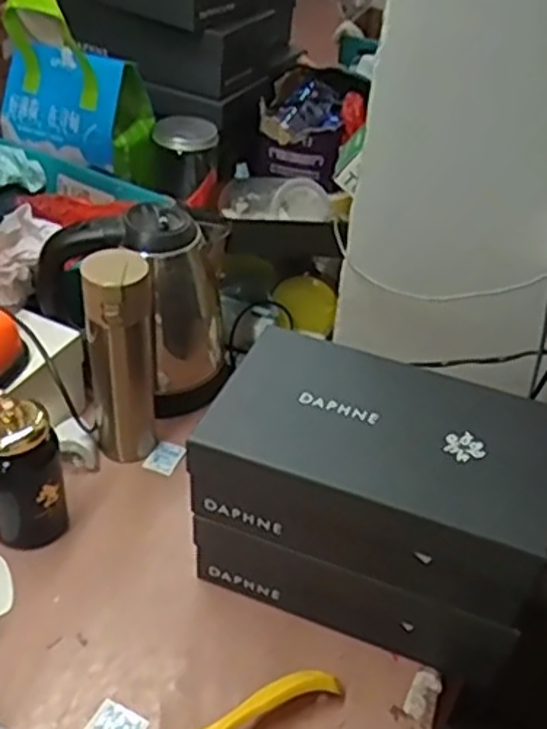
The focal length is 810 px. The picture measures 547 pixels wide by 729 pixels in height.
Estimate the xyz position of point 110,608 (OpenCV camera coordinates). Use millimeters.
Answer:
(-156, 234, 765)

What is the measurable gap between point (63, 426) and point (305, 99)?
71.6 cm

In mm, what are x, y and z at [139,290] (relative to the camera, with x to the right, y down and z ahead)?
(-128, -70, 784)

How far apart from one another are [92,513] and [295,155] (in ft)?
2.133

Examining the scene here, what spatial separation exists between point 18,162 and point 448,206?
63.5 centimetres

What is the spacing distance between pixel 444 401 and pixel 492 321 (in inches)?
6.91

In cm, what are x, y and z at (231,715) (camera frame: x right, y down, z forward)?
(-3.5, 29.4, 66.5)

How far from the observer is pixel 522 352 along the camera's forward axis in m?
0.855

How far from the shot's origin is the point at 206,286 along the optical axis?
934 mm

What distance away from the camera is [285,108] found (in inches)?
51.85

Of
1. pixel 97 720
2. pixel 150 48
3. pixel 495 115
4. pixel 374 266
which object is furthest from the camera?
pixel 150 48

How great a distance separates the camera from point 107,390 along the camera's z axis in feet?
2.820

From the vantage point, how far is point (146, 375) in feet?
2.842

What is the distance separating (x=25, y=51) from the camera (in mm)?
1107

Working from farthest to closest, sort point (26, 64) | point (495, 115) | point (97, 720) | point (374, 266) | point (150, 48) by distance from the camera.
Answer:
point (150, 48)
point (26, 64)
point (374, 266)
point (495, 115)
point (97, 720)

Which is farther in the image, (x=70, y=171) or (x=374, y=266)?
(x=70, y=171)

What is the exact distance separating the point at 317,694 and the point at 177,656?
0.132 m

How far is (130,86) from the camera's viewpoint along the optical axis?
110.6 cm

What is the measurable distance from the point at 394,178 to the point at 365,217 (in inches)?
2.13

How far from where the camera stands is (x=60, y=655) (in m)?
0.721

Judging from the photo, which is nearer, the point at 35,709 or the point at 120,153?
the point at 35,709

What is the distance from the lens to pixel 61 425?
0.864m
